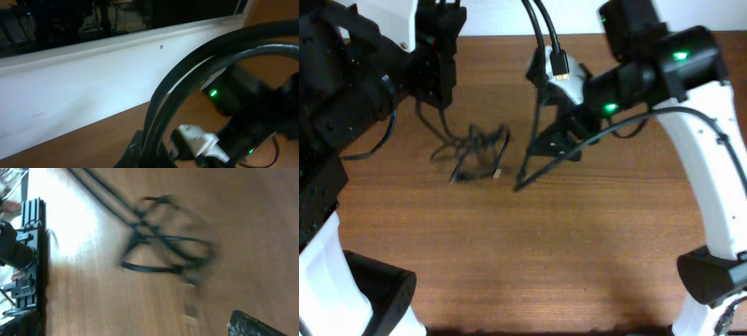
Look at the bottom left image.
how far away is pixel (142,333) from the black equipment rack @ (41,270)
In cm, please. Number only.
30.5
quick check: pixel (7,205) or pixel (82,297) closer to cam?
pixel (82,297)
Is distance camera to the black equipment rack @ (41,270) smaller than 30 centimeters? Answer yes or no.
no
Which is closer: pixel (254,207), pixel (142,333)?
pixel (142,333)
